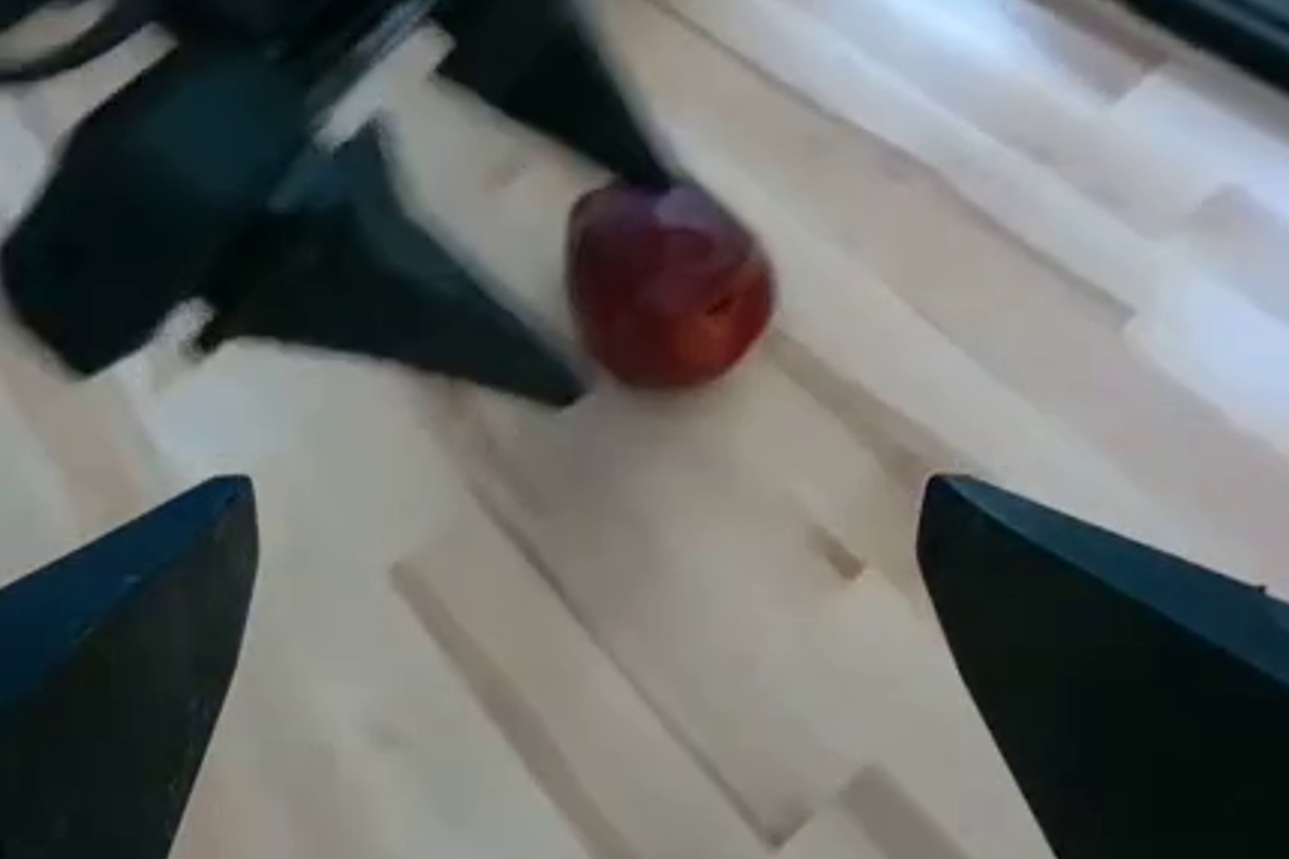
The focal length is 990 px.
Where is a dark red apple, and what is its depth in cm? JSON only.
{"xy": [668, 268], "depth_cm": 33.4}
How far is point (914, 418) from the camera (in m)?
0.36
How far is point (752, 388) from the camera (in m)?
0.38
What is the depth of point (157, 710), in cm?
8.3
